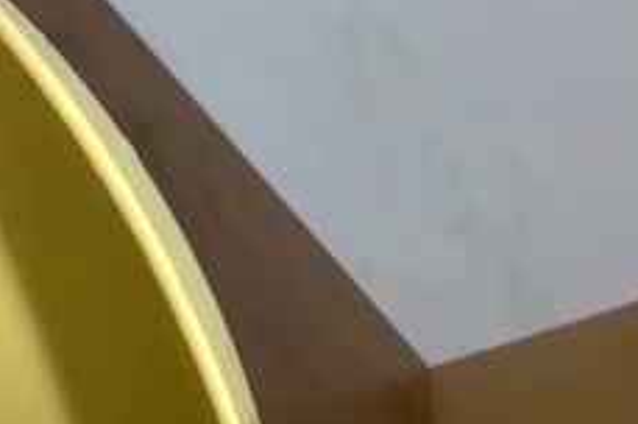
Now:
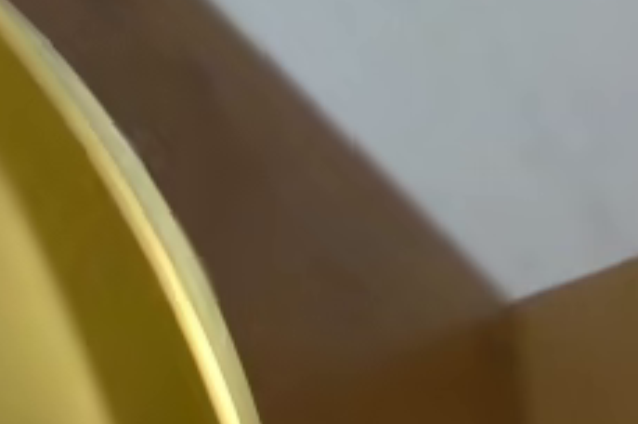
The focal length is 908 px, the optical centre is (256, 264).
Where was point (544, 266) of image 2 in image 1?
[461, 334]
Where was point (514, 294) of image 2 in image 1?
[432, 359]
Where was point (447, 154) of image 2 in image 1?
[375, 222]
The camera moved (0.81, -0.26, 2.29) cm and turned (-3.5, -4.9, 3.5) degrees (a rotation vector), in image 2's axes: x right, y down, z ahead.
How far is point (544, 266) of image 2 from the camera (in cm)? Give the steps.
Match in image 1: (461, 334)
Lens distortion: small
Without the rotation = (461, 334) rotated by (3.5, 4.9, -3.5) degrees = (546, 264)
Disparity in x = 546 − 544 = 2 px, too small to triangulate
Estimated depth ≈ 85.8 cm
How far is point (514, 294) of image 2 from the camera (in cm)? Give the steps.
Match in image 1: (432, 359)
Lens distortion: small
Without the rotation = (432, 359) rotated by (3.5, 4.9, -3.5) degrees = (517, 291)
Disparity in x = 517 − 514 = 3 px, too small to triangulate
Estimated depth ≈ 89.3 cm
